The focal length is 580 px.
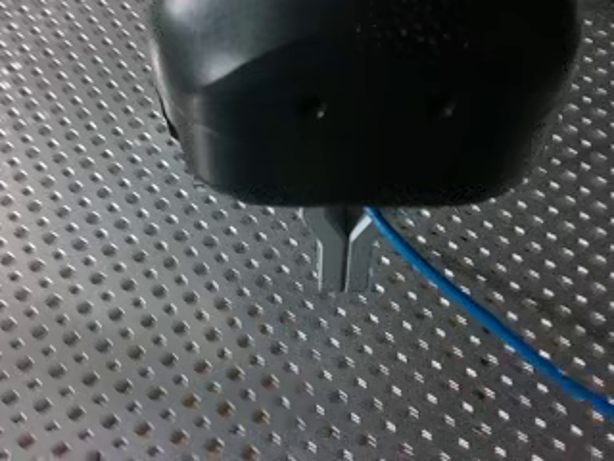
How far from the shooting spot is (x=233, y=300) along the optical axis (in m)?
0.354

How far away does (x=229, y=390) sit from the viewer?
0.328m

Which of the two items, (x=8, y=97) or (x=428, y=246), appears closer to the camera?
(x=428, y=246)

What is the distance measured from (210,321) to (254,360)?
0.036 meters

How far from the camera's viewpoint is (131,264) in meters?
0.365

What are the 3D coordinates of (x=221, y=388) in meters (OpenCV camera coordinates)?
(-0.049, 0.090, 0.329)

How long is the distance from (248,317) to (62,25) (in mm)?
288

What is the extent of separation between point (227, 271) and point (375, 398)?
118 millimetres

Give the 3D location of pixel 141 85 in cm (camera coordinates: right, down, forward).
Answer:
(-12.3, -10.7, 43.4)

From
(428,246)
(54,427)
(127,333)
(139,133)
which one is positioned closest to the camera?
(54,427)

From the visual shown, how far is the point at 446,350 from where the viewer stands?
1.126ft

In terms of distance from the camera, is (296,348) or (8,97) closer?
(296,348)

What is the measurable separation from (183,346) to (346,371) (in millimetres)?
97

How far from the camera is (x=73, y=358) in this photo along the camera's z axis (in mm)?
335

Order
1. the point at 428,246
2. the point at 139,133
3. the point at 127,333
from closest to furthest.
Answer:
the point at 127,333, the point at 428,246, the point at 139,133

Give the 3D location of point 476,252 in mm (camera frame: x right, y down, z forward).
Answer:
(108, 14, 372)

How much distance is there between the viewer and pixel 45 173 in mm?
396

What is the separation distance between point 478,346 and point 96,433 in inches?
8.71

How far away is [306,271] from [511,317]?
12.7 cm

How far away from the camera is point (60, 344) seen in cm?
33.9

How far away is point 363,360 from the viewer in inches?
13.29

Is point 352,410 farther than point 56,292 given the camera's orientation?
No

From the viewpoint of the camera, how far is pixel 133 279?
360 mm
